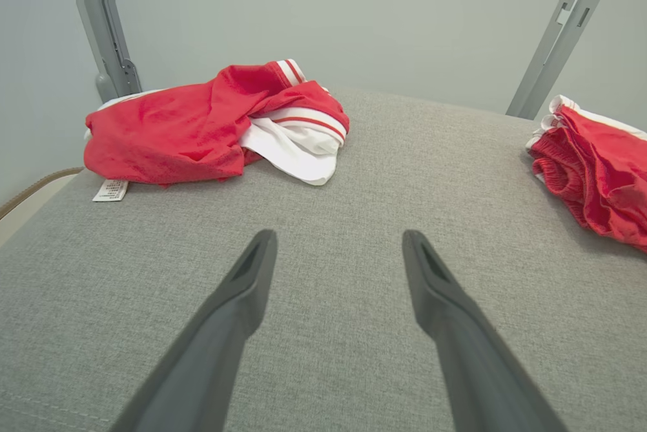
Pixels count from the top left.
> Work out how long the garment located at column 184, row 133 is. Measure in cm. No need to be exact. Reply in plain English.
Physically, the garment located at column 184, row 133 is about 24 cm in length.
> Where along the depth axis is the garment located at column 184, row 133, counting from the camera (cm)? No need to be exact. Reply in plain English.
The estimated depth of the garment located at column 184, row 133 from the camera is 29 cm.
